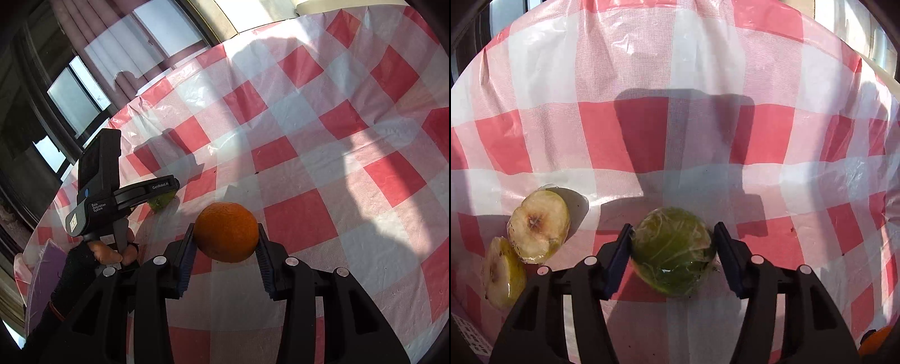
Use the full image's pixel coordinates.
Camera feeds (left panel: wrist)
How far away from the viewer does the spot at (346, 99) sit (centimeters)? Answer in JSON.
=> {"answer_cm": 17.5}
For my depth test, please say which of the spot at (299, 184) and the green fruit near (163, 200) is the farther object. Answer in JSON.
=> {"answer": "green fruit near (163, 200)"}
Need to know the nearer one: the spot at (245, 86) or the spot at (142, 142). Answer in JSON.
=> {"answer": "spot at (245, 86)"}
How far away does the spot at (116, 272) sit from the point where this was shot (centimeters)? Answer in JSON.
=> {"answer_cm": 6.2}
how far the green fruit near (163, 200) from the spot at (294, 248)
Answer in centimeters. Answer in JSON.
=> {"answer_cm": 21.3}
Compare the depth of the spot at (294, 248) and the spot at (258, 65); which is closer to the camera? Answer in JSON.
=> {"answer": "spot at (294, 248)"}
